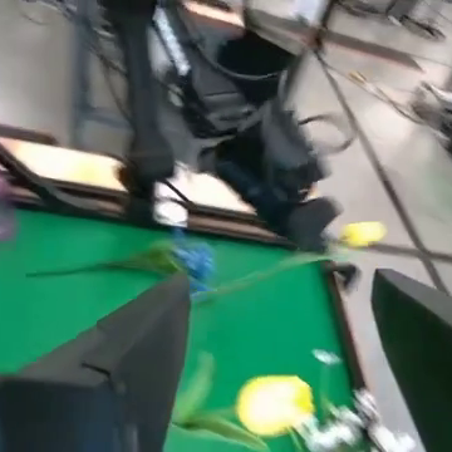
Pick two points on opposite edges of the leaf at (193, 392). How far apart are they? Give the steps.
Real size ~ 10.2 cm
Edges: (178, 421), (213, 357)
Size in the image = sqrt((213 - 178)**2 + (421 - 357)**2) = 73 px
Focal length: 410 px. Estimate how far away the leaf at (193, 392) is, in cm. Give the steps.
Depth = focal length * real size / size in the image = 410 * 10.2 / 73 = 57.3 cm
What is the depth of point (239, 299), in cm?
70.6
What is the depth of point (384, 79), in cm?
418.2
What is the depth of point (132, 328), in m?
0.072
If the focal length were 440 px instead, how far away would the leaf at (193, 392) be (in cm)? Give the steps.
Depth = focal length * real size / size in the image = 440 * 10.2 / 73 = 61.5 cm
